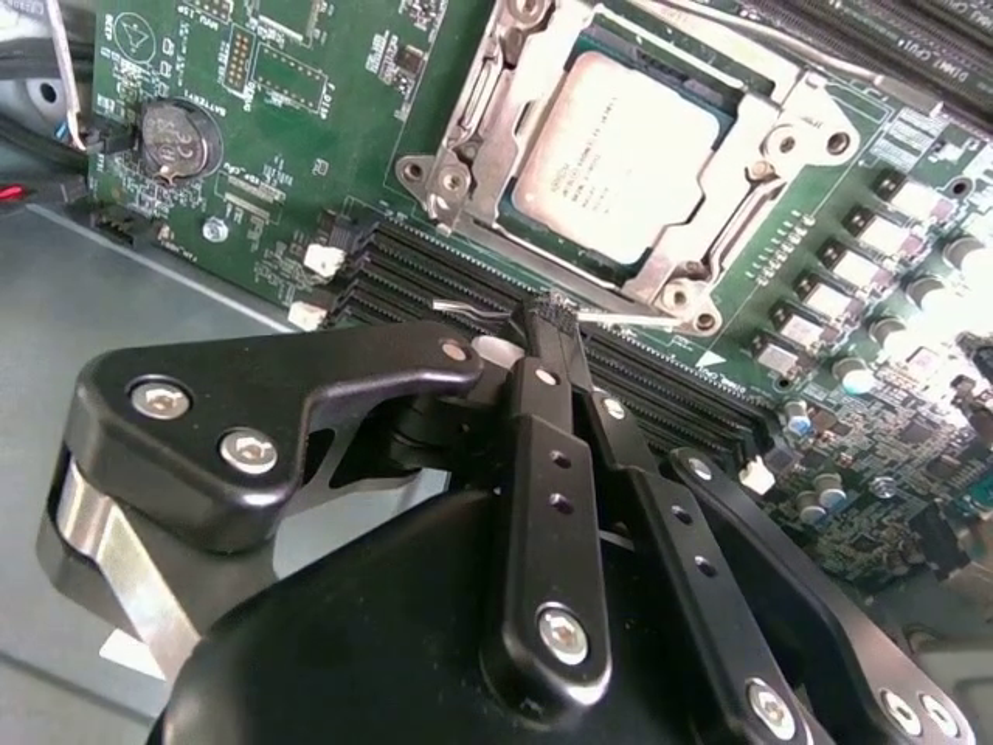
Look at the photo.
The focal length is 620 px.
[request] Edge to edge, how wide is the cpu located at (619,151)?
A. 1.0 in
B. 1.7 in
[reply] B
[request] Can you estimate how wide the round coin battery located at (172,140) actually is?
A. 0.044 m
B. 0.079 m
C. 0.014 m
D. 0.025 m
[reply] D
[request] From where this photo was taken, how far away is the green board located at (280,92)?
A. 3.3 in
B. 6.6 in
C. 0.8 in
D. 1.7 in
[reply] B
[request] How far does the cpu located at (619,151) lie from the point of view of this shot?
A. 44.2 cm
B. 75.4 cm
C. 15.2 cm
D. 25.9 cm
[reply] C
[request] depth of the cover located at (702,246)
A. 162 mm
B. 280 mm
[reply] A
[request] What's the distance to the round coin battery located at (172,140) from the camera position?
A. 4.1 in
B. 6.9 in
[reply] B
